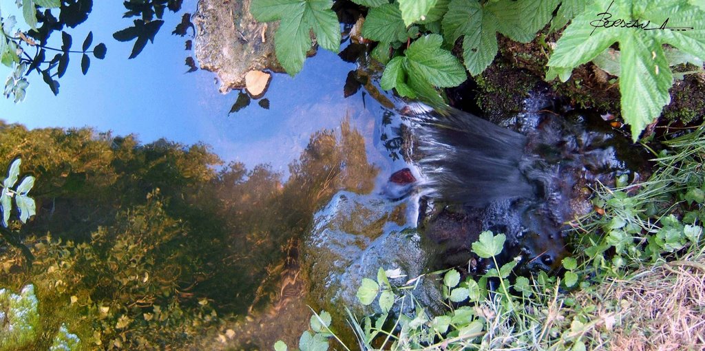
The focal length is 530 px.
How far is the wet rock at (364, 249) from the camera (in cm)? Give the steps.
Endpoints: (305, 256), (434, 256)
Physical size ≈ 21.5 cm
Size in the image = 434 - 305 = 129 px
Distance = focal length × physical size / size in the image = 530 × 21.5 / 129 = 88.3 cm
